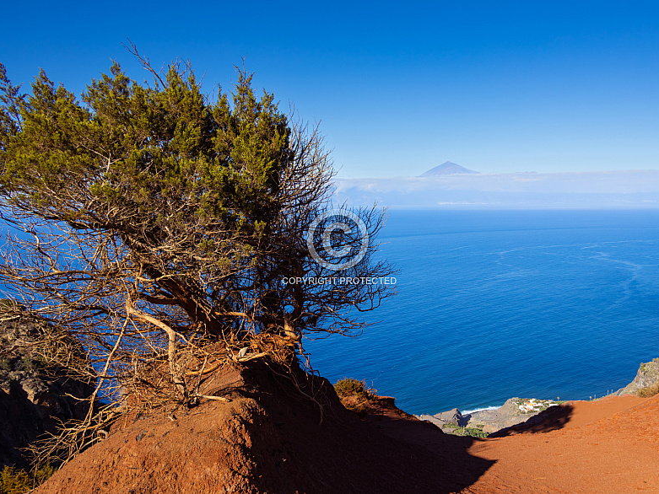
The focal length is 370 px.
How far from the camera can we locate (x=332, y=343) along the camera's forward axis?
64.1 meters

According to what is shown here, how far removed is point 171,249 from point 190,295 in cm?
174

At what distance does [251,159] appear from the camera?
8.18 metres

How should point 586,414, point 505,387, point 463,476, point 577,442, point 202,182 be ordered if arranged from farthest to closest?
point 505,387 → point 586,414 → point 577,442 → point 463,476 → point 202,182

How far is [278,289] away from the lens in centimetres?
1094

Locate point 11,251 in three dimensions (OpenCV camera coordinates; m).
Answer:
(-6.64, 0.10, 8.00)

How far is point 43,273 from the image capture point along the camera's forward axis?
7677 mm

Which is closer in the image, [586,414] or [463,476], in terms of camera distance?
[463,476]

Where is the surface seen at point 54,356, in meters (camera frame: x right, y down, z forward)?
(-5.91, 2.35, 8.22)

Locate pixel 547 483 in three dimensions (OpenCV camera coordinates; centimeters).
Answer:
(529, 575, 894)

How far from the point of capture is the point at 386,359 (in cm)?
5777

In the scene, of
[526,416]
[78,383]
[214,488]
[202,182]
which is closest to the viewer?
[214,488]

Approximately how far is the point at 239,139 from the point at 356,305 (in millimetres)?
5930

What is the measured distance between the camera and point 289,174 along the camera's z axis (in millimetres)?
9909

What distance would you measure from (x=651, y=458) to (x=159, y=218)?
13785 mm

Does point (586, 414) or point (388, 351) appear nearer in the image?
point (586, 414)

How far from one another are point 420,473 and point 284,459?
4489mm

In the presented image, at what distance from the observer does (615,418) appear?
13.2 metres

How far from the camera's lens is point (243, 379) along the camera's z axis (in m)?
7.92

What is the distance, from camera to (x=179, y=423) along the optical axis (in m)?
5.87

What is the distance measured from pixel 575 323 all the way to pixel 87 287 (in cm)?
8555

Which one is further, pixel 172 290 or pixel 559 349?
pixel 559 349

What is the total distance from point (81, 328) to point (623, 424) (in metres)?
16.7
